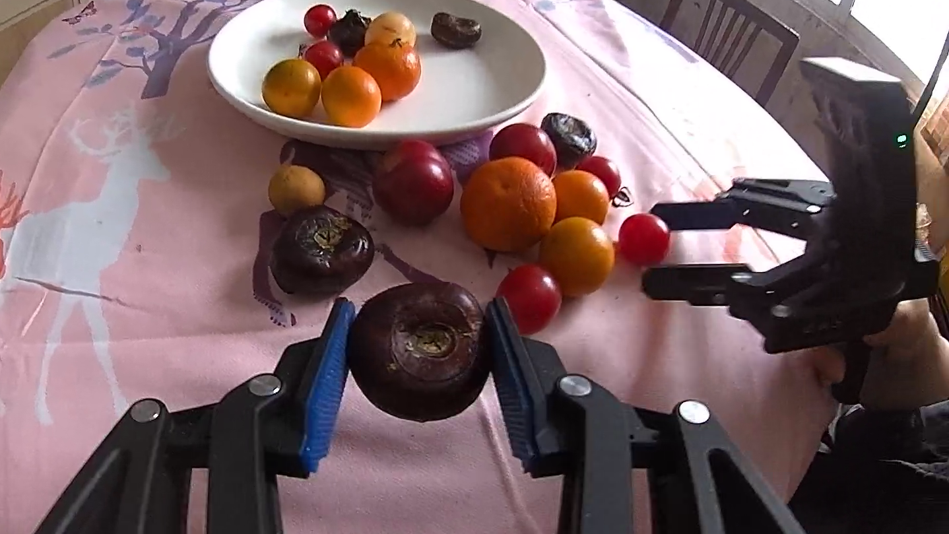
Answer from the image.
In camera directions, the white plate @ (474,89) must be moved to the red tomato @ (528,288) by 0.4 cm right, 12.5 cm down and 13.6 cm back.
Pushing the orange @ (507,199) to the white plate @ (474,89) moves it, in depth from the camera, farther
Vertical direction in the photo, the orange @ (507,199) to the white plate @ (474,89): up.
